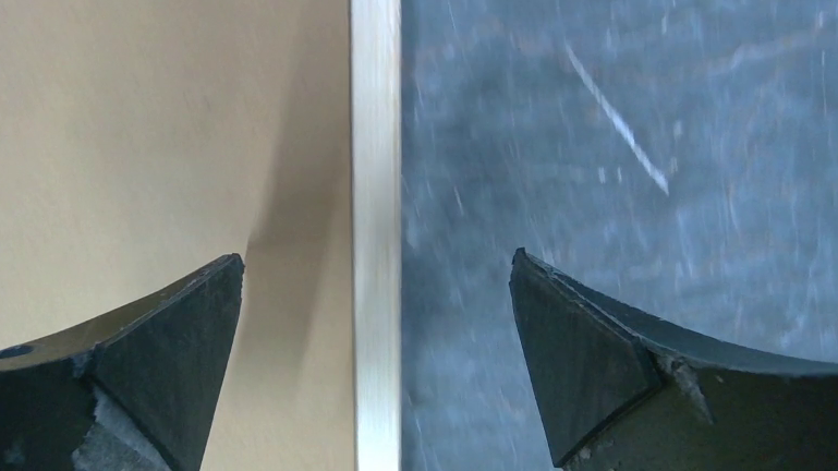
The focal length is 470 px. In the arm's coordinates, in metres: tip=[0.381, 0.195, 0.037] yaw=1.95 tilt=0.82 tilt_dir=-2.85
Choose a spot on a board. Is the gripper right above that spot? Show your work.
Board: pixel (118, 111)
Going straight down, the gripper lands at: (370, 252)
Error right in the picture ≈ -0.086 m
Error up in the picture ≈ 0.051 m
Picture right, in the arm's axes = (cos(yaw), sin(yaw)) = (cos(1.95), sin(1.95)) = (-0.370, 0.929)
Picture up, in the arm's axes = (-sin(yaw), cos(yaw)) = (-0.929, -0.370)
Move = error right * picture right + error up * picture up = -0.086 * (-0.370, 0.929) + 0.051 * (-0.929, -0.370) = (-0.016, -0.099) m
Target = tip + move = (0.381, 0.195) + (-0.016, -0.099) = (0.365, 0.096) m
Length of the move = sqrt((-0.016)^2 + (-0.099)^2) = 0.100 m
Lined up (within 0.02 m)? 0.100 >= 0.02, so no
